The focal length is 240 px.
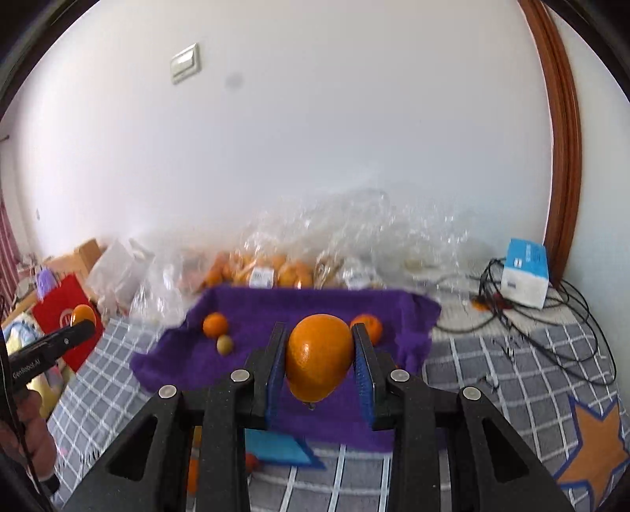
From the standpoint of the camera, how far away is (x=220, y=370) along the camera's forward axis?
11.23 inches

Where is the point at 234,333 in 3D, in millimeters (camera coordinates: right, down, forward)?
(-130, 100, 345)

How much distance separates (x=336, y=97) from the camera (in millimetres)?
362

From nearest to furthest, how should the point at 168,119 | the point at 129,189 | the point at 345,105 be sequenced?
1. the point at 345,105
2. the point at 168,119
3. the point at 129,189

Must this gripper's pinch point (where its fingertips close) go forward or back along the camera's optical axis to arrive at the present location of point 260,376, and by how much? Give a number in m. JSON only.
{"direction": "back", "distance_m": 0.052}

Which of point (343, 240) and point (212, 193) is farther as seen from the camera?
point (212, 193)

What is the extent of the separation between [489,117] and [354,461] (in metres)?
0.565

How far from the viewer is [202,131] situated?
431mm

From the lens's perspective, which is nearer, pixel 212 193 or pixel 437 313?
pixel 437 313

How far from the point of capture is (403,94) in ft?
1.094

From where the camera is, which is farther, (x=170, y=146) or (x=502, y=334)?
(x=170, y=146)

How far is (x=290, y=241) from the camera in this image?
0.462 m

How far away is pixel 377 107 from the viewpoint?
1.174 feet

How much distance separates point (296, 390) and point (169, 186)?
621mm

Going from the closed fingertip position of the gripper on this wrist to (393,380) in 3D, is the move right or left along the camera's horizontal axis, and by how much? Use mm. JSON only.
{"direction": "right", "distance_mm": 24}

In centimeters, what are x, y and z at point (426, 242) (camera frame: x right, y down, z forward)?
(17.7, -4.4, 37.7)

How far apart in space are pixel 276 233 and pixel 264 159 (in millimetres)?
155

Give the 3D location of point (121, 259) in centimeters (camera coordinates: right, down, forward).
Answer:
(-54.1, -2.4, 50.1)

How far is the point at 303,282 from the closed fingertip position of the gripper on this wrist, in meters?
0.294

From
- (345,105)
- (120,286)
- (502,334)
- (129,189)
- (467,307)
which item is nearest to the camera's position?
(502,334)

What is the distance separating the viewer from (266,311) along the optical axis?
380 millimetres

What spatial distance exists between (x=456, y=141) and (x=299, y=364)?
0.458 meters

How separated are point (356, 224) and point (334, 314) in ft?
0.558

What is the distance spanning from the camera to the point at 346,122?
1.256ft

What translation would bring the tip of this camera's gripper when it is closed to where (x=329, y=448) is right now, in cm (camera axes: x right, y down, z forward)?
(0.8, 13.9, 5.9)

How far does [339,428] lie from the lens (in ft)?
0.587

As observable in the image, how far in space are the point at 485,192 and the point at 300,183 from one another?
0.374 m
